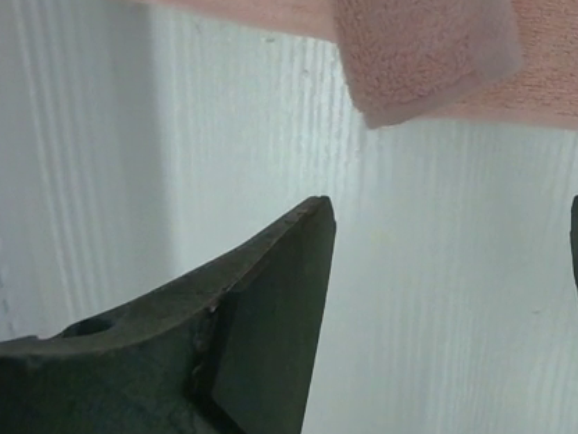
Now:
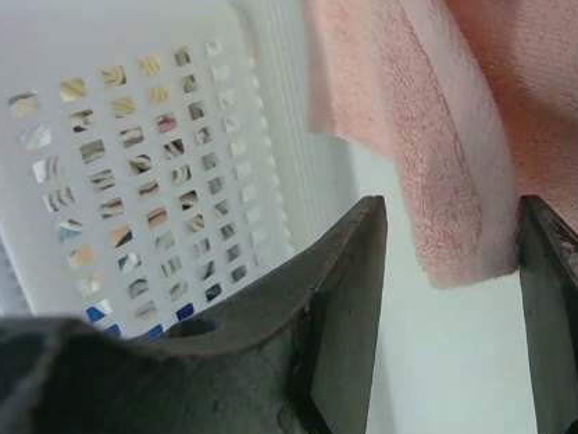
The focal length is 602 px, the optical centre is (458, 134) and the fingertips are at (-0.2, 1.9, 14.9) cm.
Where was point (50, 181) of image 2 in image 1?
out of view
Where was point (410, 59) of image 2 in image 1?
out of view
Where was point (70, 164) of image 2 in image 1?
out of view
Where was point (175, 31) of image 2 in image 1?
out of view
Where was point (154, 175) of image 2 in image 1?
out of view
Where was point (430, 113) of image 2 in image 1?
out of view
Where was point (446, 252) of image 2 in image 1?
[432, 74]
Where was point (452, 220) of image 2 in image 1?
[436, 40]
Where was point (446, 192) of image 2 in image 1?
[428, 14]
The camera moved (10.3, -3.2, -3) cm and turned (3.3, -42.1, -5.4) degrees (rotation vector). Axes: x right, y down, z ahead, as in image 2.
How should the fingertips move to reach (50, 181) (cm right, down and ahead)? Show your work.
Same point in image 1: out of view, so can't triangulate
Depth by eye: about 18.5 cm
Right of the camera: about -12.7 cm
Down from the camera: about 1.5 cm
From the fingertips = (right, down, depth) - fingertips = (-12.7, 1.5, 18.5) - (-0.2, 1.9, 14.9) = (-12.5, -0.4, 3.6) cm
Between the fingers? no
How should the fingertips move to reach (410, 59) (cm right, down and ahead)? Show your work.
Same point in image 1: out of view, so can't triangulate
Depth by eye: about 15.4 cm
Right of the camera = (x - centre x) * depth / focal length = (410 - 458) * 15.4 / 602 = -1.2 cm
Down from the camera = (y - centre y) * depth / focal length = (59 - 134) * 15.4 / 602 = -1.9 cm
From the fingertips = (right, down, depth) - fingertips = (-1.2, -1.9, 15.4) - (-0.2, 1.9, 14.9) = (-1.0, -3.8, 0.5) cm
Between the fingers? no
